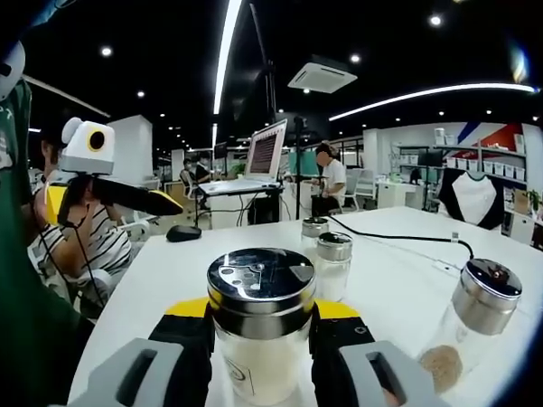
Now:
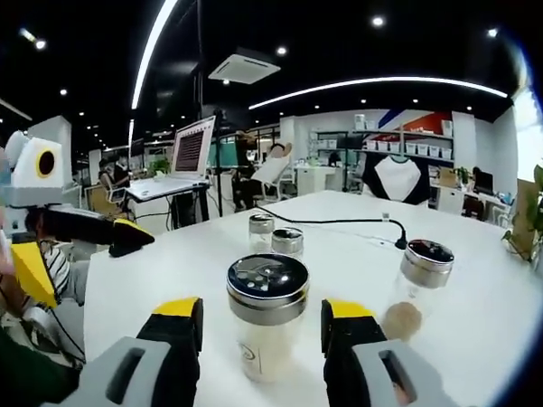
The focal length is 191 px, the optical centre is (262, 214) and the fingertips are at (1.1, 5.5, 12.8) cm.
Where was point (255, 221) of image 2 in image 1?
[308, 223]
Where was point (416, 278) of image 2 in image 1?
[468, 314]
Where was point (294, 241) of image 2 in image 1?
[340, 246]
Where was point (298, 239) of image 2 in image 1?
[345, 245]
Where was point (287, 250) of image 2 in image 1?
[331, 256]
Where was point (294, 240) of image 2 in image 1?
[341, 245]
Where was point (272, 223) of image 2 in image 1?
[326, 228]
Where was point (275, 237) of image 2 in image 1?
[320, 240]
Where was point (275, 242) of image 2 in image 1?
[319, 246]
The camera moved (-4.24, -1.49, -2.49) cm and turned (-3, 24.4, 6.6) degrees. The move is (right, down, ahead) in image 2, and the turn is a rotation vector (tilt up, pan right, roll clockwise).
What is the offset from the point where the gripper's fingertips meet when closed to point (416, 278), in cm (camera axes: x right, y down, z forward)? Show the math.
Same point in image 1: (468, 314)
Lens distortion: too large to triangulate
Estimated depth: about 11.4 cm
Right of the camera: about 12.9 cm
Down from the camera: about 5.4 cm
Offset = (right, down, depth) - fingertips = (12.9, 5.4, 11.4) - (1.1, 5.5, 12.8) = (11.8, -0.1, -1.4) cm
Would the fingertips close on that exact spot? no
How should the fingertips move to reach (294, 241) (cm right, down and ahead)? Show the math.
Same point in image 1: (340, 246)
Lens distortion: too large to triangulate
Estimated depth: about 24.8 cm
Right of the camera = (x - centre x) * depth / focal length = (294 - 262) * 24.8 / 191 = 4.2 cm
Down from the camera = (y - centre y) * depth / focal length = (241 - 214) * 24.8 / 191 = 3.5 cm
Offset = (right, down, depth) - fingertips = (4.2, 3.5, 24.8) - (1.1, 5.5, 12.8) = (3.1, -2.0, 12.0) cm
Would the fingertips close on that exact spot? no
